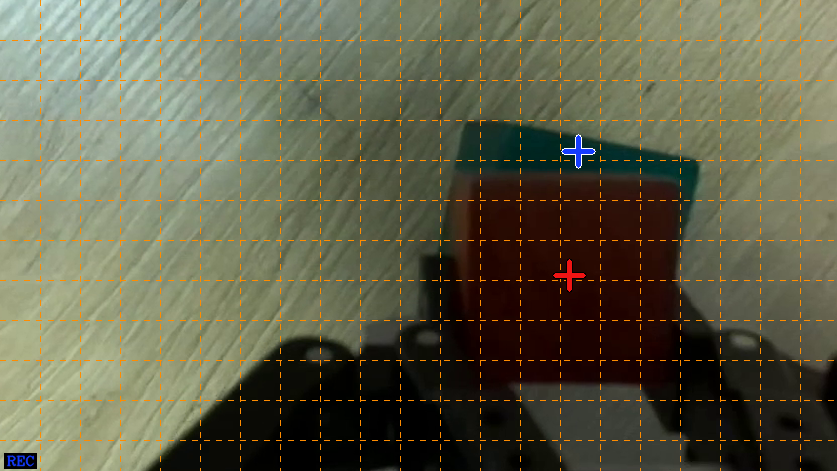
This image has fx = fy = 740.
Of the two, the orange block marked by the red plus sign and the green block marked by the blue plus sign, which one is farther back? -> The green block.
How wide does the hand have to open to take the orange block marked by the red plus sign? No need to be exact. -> 41 millimeters.
